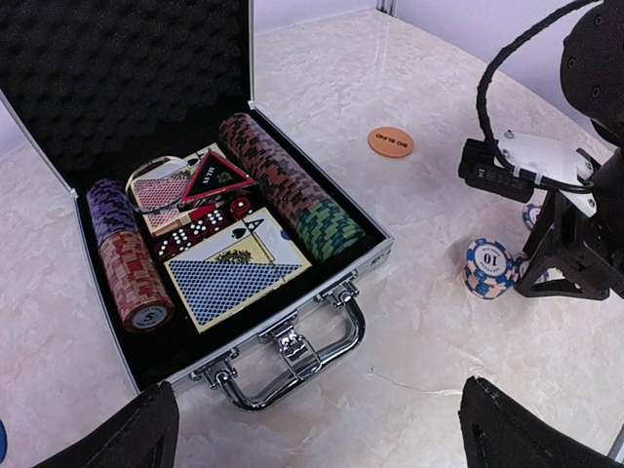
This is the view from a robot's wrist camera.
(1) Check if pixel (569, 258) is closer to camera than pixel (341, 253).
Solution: Yep
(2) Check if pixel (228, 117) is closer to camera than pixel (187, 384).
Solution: Nope
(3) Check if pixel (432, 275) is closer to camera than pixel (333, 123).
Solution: Yep
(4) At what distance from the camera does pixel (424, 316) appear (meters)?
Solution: 0.242 m
